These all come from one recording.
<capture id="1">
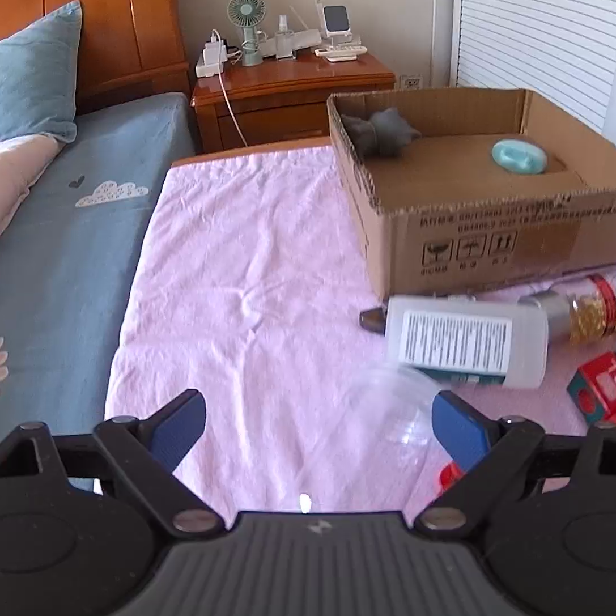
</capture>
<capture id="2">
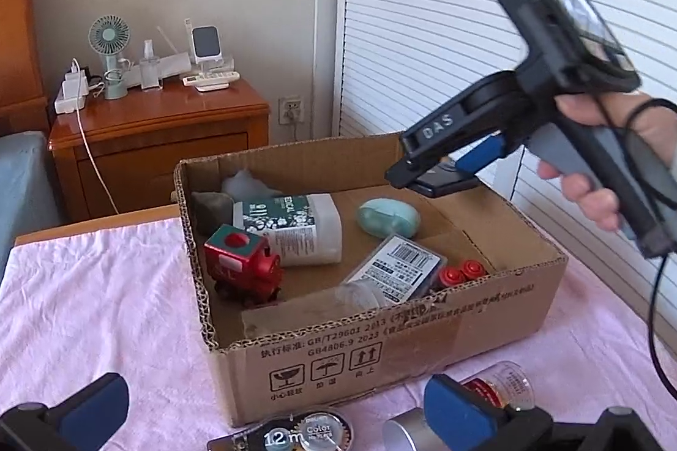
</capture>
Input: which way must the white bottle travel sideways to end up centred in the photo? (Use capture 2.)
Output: right
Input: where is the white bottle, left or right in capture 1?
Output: right
